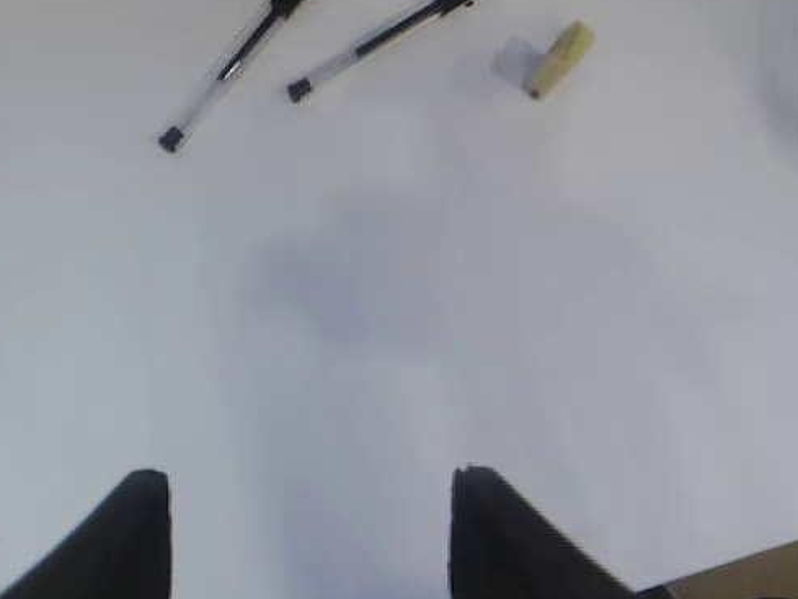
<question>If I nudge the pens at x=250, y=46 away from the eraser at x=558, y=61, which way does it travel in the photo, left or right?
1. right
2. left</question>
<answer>2. left</answer>
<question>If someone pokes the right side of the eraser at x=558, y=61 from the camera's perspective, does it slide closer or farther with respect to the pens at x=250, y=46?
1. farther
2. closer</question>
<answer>2. closer</answer>
